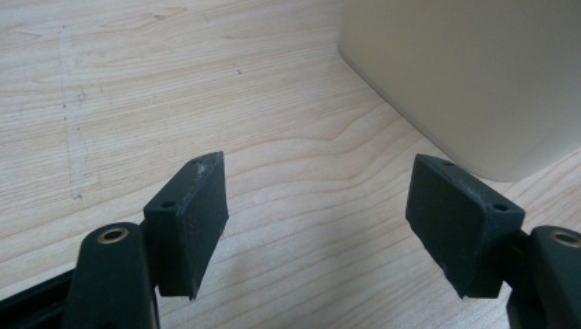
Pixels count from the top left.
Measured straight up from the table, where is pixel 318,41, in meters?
0.000 meters
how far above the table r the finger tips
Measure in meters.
0.021 meters
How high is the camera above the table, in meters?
0.118 meters
